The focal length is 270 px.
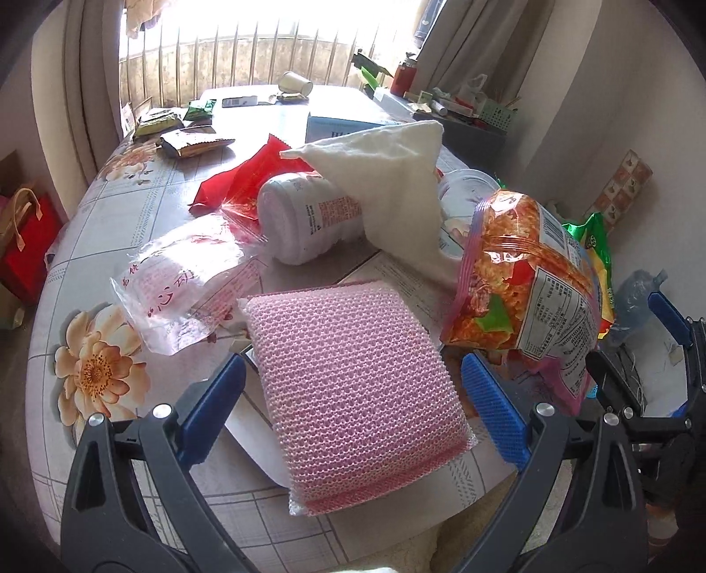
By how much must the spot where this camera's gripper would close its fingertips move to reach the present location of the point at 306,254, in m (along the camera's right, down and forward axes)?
(-0.032, -0.052, 0.047)

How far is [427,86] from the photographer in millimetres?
1050

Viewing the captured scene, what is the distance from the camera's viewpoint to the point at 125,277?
0.125 m

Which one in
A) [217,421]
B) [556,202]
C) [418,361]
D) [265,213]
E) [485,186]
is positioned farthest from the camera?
[556,202]

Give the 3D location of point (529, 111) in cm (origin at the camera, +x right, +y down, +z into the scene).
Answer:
(85.9, -83.3, 93.3)

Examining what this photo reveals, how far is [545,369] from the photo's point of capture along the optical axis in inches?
6.37

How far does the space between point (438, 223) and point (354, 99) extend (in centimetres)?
71.3

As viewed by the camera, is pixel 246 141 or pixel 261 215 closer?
pixel 261 215

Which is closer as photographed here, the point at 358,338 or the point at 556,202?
the point at 358,338

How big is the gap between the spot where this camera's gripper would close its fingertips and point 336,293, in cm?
3.1

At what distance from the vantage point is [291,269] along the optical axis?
0.201 m

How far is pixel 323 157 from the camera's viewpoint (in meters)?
0.156

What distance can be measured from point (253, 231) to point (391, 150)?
0.383 ft

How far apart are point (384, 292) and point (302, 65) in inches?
86.83

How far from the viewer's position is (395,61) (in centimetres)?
117.5

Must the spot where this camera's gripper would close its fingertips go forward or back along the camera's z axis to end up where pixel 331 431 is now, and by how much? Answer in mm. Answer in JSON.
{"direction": "back", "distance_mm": 40}

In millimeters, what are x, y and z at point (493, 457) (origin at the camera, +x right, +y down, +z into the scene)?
(97, 123, 141)

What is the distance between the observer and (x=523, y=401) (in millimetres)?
70

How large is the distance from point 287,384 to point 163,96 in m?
2.383

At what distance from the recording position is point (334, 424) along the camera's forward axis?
0.092 meters

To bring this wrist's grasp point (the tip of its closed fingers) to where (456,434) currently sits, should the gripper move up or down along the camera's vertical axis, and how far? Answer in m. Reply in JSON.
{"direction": "down", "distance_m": 0.035}

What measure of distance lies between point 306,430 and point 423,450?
4.9cm

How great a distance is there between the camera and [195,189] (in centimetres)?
23.9

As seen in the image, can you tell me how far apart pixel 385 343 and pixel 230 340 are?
10.2cm

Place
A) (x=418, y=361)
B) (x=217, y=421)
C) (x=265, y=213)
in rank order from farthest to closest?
(x=265, y=213), (x=418, y=361), (x=217, y=421)

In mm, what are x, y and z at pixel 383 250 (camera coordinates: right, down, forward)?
(20, -21, 187)
